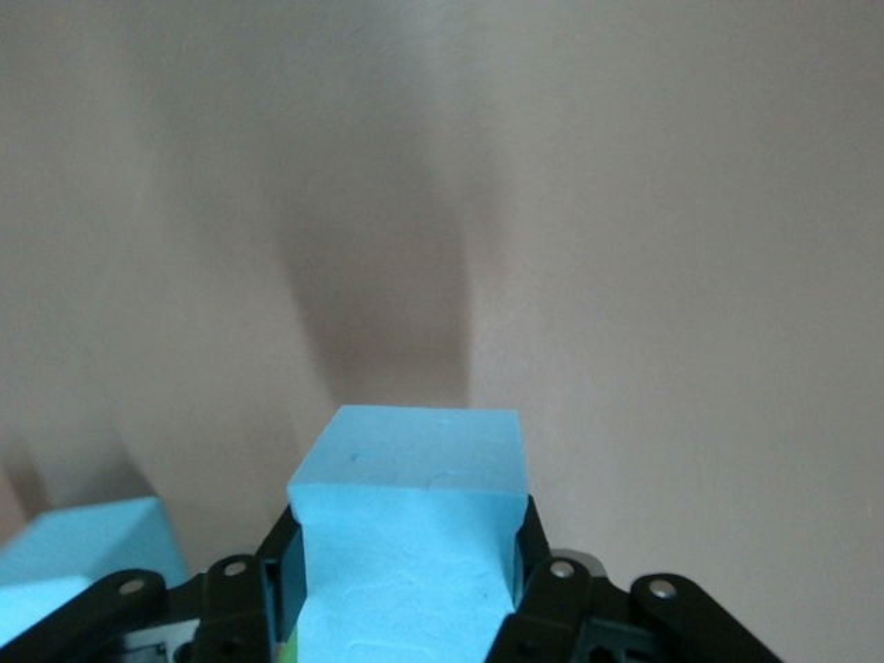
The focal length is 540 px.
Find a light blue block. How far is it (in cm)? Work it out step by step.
Position in the image: (409, 496)
Endpoints: (304, 534), (515, 534)
Apparent span = 515 - 304 = 211 px
Actual span ≈ 5.4 cm
Depth = focal length × actual span / apparent span = 540 × 5.4 / 211 = 13.8 cm
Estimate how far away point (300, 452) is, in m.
0.26
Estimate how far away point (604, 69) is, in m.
0.22
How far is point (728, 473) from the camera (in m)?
0.27
